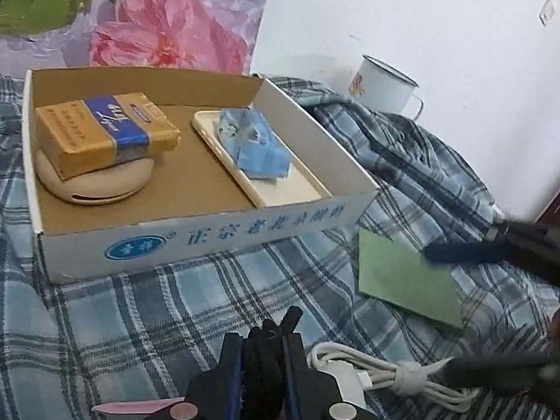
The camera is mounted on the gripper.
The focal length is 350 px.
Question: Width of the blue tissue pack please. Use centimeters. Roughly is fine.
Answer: 4 cm.

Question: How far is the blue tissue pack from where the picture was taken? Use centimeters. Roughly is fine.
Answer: 26 cm.

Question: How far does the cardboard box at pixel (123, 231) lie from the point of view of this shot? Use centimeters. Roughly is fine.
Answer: 15 cm.

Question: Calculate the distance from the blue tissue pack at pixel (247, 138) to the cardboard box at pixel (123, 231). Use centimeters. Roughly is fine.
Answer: 14 cm.

